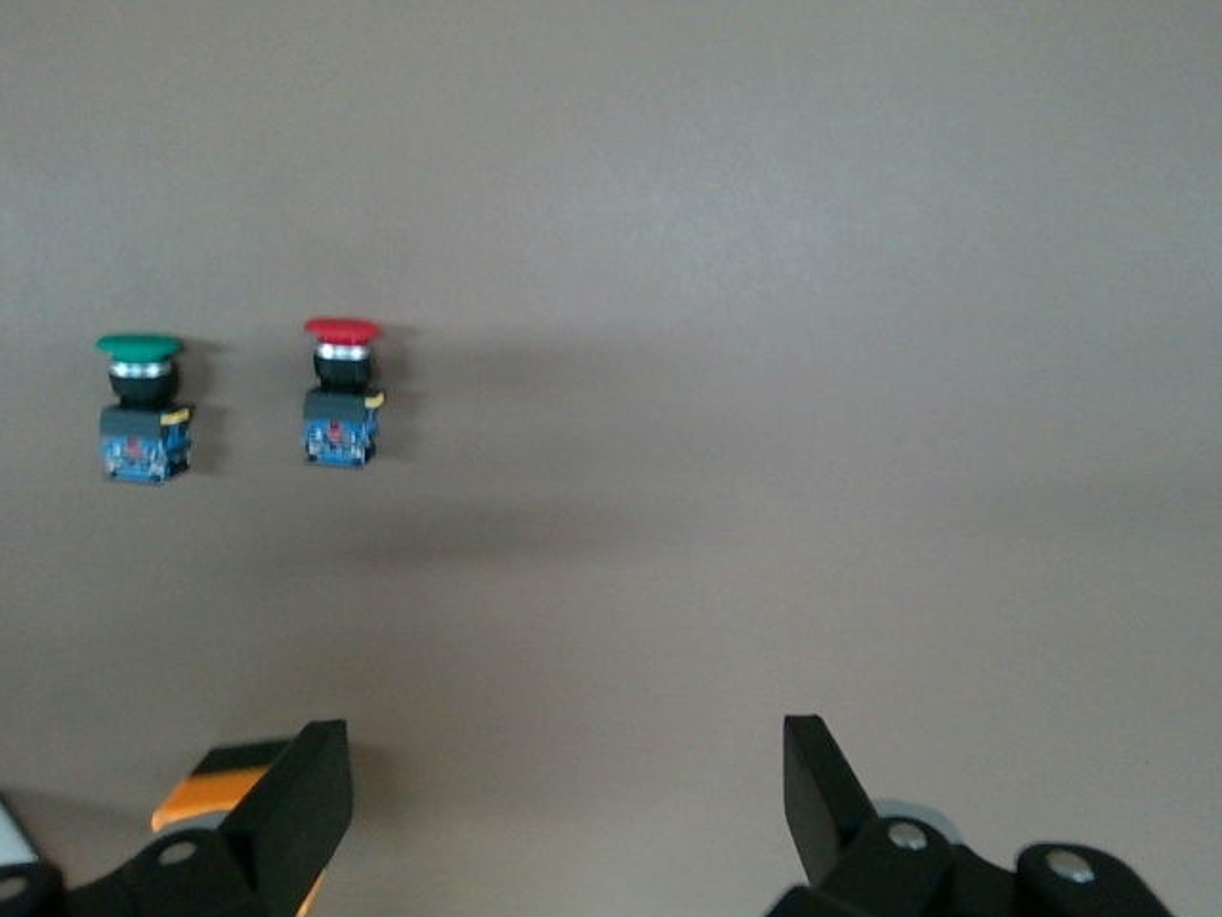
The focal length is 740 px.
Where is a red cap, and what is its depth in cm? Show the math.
Position in the image: (346, 333)
Endpoints: (308, 331), (379, 331)
Apparent size = 379 - 308 = 71 px
True size: about 3.6 cm
Distance from the camera = focal length * true size / apparent size = 740 * 3.6 / 71 = 37.5 cm
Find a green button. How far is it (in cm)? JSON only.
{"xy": [128, 348], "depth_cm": 38.5}
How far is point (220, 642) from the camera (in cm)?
45.7
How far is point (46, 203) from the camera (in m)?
0.395
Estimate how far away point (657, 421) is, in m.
0.429
